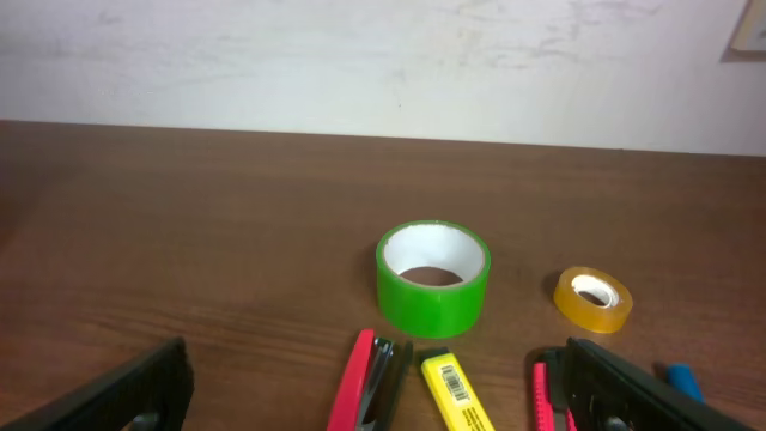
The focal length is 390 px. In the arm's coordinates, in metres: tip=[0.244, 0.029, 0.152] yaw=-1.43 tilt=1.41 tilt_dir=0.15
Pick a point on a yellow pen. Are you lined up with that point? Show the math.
Yellow pen: pixel (461, 408)
Spot straight below the gripper: below the picture
Error right in the picture ≈ 0.046 m
Error up in the picture ≈ 0.069 m
Picture right, in the arm's axes = (cos(yaw), sin(yaw)) = (cos(-1.43), sin(-1.43)) = (0.140, -0.990)
Picture up, in the arm's axes = (-sin(yaw), cos(yaw)) = (0.990, 0.140)
Move = error right · picture right + error up · picture up = 0.046 · (0.140, -0.990) + 0.069 · (0.990, 0.140) = (0.075, -0.036) m
New position = tip + move = (0.244, 0.029) + (0.075, -0.036) = (0.319, -0.007) m
Distance to move = √(0.075² + (-0.036)²) = 0.083 m
Lined up (within 0.02 m)? 0.083 ≥ 0.02, so no
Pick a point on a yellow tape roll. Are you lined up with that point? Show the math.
Yellow tape roll: pixel (589, 283)
Spot straight below the gripper: below the picture
Error right in the picture ≈ 0.172 m
Error up in the picture ≈ 0.179 m
Picture right, in the arm's axes = (cos(yaw), sin(yaw)) = (cos(-1.43), sin(-1.43)) = (0.140, -0.990)
Picture up, in the arm's axes = (-sin(yaw), cos(yaw)) = (0.990, 0.140)
Move = error right · picture right + error up · picture up = 0.172 · (0.140, -0.990) + 0.179 · (0.990, 0.140) = (0.201, -0.145) m
New position = tip + move = (0.244, 0.029) + (0.201, -0.145) = (0.445, -0.116) m
Distance to move = √(0.201² + (-0.145)²) = 0.248 m
Lined up (within 0.02 m)? 0.248 ≥ 0.02, so no
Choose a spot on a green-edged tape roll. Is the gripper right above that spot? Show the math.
Green-edged tape roll: pixel (435, 311)
Spot straight below the gripper: below the picture
Error right in the picture ≈ 0.036 m
Error up in the picture ≈ 0.133 m
Picture right, in the arm's axes = (cos(yaw), sin(yaw)) = (cos(-1.43), sin(-1.43)) = (0.140, -0.990)
Picture up, in the arm's axes = (-sin(yaw), cos(yaw)) = (0.990, 0.140)
Move = error right · picture right + error up · picture up = 0.036 · (0.140, -0.990) + 0.133 · (0.990, 0.140) = (0.137, -0.017) m
New position = tip + move = (0.244, 0.029) + (0.137, -0.017) = (0.381, 0.012) m
Distance to move = √(0.137² + (-0.017)²) = 0.138 m
Lined up (within 0.02 m)? 0.138 ≥ 0.02, so no
